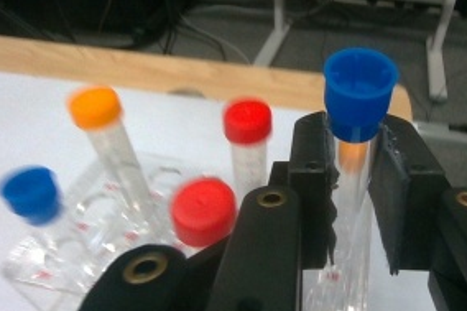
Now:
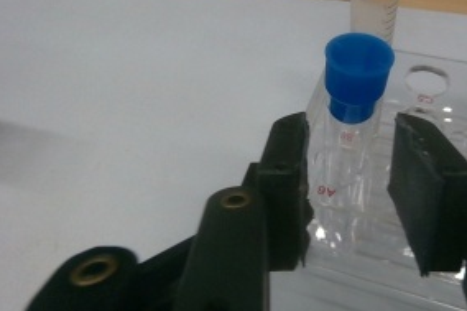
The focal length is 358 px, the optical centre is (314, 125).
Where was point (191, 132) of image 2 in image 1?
[8, 223]
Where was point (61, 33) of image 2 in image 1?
out of view
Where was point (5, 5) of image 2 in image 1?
out of view
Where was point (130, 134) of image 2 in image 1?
out of view
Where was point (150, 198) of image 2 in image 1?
out of view
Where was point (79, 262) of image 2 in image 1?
on the gripper
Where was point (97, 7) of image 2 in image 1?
out of view
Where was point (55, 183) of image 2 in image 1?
out of view
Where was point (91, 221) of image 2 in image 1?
out of view
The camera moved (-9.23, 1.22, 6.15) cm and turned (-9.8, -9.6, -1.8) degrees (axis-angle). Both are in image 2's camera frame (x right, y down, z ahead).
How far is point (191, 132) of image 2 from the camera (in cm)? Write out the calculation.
In image 1: (8, 223)
Lens distortion: small
With the camera's turn undone = (8, 223) rotated by (9.8, 9.6, 1.8) degrees = (104, 145)
Shift in x = 104 - 191 = -87 px
Pixels from centre = 104 - 314 = -210 px
Depth = (focal length * move right - pixels from centre * move ahead) / shift = (358 * (-9.23) - (-210) * 6.15) / (-87) = (-3304.34 - (-1291.5)) / (-87) = -2012.84 / (-87) = 23.1 cm
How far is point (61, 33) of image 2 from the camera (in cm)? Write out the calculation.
In image 1: out of view, so can't triangulate
Depth by eye ~ 29.7 cm
